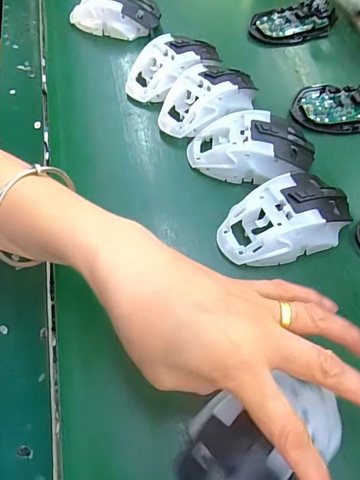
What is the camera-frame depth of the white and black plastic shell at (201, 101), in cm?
39.3
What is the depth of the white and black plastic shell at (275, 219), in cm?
31.8
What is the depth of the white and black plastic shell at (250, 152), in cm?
35.9
